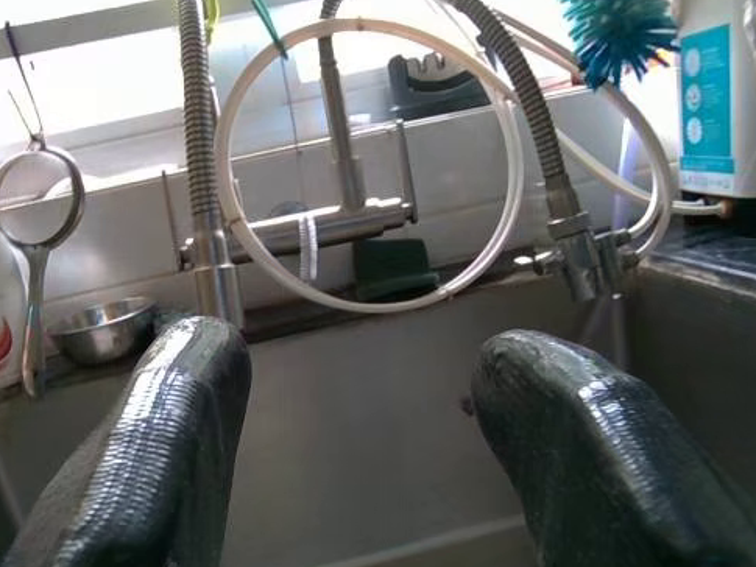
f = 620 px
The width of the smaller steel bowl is 77 millimeters.
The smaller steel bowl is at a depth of 479 millimeters.
